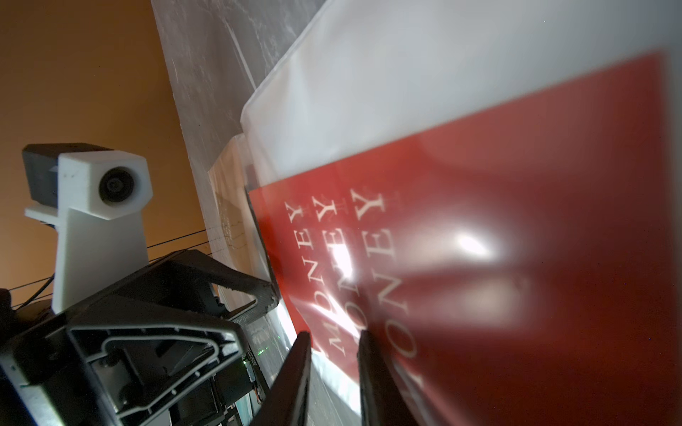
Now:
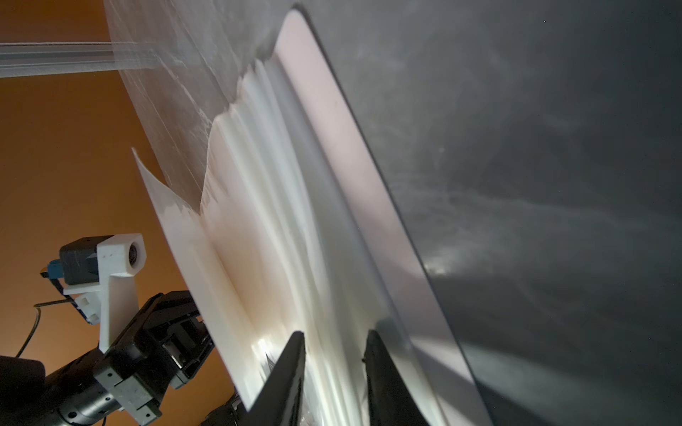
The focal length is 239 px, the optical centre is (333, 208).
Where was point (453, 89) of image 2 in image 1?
out of view
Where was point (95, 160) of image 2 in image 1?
[75, 20]
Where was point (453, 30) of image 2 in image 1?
out of view
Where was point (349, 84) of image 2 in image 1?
out of view
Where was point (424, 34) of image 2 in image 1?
out of view
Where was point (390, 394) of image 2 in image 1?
on the gripper
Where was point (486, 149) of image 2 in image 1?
out of view
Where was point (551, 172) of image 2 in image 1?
out of view
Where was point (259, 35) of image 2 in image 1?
out of view
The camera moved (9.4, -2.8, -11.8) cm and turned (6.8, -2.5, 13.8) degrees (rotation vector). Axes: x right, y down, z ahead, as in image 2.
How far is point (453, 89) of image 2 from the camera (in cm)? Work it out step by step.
Same point in image 1: out of view, so can't triangulate
Depth ≈ 4.6 cm
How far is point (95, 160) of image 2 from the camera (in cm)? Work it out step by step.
Same point in image 1: (75, 20)
Lens distortion: small, but non-square pixels can throw off triangulation
Depth ≈ 55.7 cm
